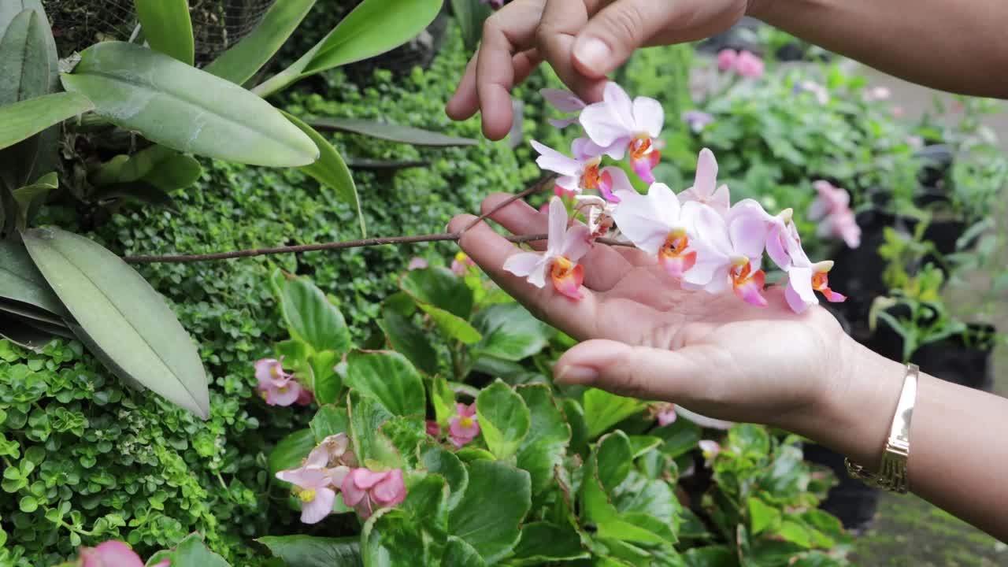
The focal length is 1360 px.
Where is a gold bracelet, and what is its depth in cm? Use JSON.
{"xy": [894, 443], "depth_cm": 48.8}
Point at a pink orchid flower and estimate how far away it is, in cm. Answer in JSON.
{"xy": [729, 254], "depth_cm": 47.8}
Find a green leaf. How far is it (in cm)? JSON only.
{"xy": [187, 108], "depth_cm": 49.4}
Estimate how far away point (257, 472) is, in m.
0.56
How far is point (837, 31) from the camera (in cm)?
64.3
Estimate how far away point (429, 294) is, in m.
0.63
